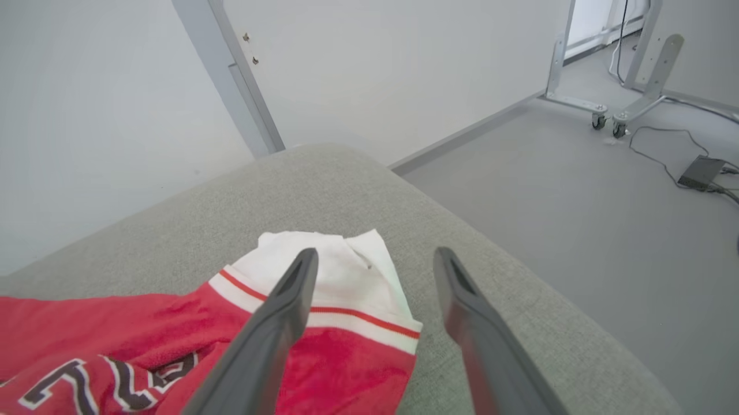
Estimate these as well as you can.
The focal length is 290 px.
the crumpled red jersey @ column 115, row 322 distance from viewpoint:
195 millimetres.
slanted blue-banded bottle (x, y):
Slanted blue-banded bottle not found.
